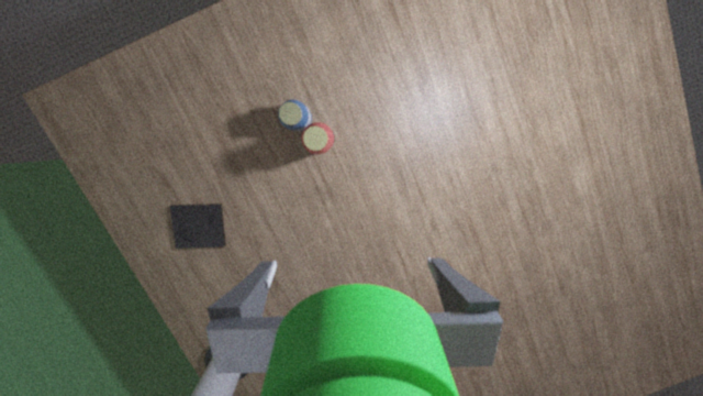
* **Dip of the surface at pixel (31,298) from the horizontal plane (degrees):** 90 deg
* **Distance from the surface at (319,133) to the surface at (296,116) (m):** 0.059 m
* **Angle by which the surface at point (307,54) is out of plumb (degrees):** 90 deg
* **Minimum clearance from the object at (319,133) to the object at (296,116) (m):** 0.006 m
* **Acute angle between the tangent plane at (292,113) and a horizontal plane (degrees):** 1 deg
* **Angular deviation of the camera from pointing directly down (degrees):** 11 deg
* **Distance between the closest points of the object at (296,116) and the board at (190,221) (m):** 0.180 m
